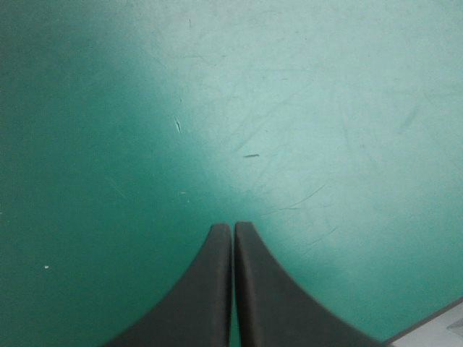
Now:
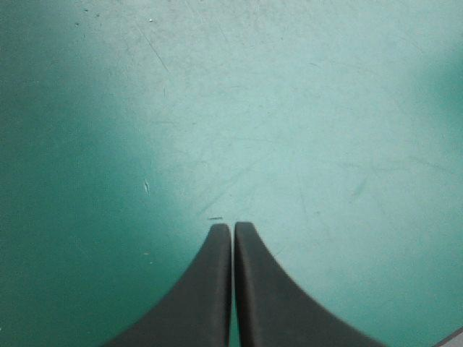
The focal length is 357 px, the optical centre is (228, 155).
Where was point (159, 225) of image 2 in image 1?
[194, 164]
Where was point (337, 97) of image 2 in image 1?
[384, 16]
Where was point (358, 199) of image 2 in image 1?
[408, 130]
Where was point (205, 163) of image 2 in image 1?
[238, 98]
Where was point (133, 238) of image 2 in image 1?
[168, 178]
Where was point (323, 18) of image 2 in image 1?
out of view
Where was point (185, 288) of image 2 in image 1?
on the gripper
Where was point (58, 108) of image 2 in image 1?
[81, 47]
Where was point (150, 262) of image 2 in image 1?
[187, 201]
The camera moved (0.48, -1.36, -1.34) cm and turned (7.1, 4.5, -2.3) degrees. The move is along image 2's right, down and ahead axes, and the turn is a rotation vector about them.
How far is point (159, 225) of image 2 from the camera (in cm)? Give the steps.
Same point in image 1: (194, 164)
Lens distortion: small
With the camera's turn undone = (194, 164) rotated by (-7.1, -4.5, 2.3) degrees = (164, 207)
Disparity in y = 207 - 225 = -18 px
Pixels from centre = 207 - 155 = 52 px
Depth = (focal length · move down - pixels from centre · move ahead) / disparity = (357 · (-1.36) - 52 · (-1.34)) / (-18) = (-485.52 - (-69.68)) / (-18) = -415.84 / (-18) = 23.1 cm
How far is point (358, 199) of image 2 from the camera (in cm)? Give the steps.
Same point in image 1: (408, 130)
Lens distortion: small
With the camera's turn undone = (408, 130) rotated by (-7.1, -4.5, 2.3) degrees = (374, 181)
Disparity in y = 181 - 199 = -18 px
Pixels from centre = 181 - 155 = 26 px
Depth = (focal length · move down - pixels from centre · move ahead) / disparity = (357 · (-1.36) - 26 · (-1.34)) / (-18) = (-485.52 - (-34.84)) / (-18) = -450.68 / (-18) = 25.0 cm
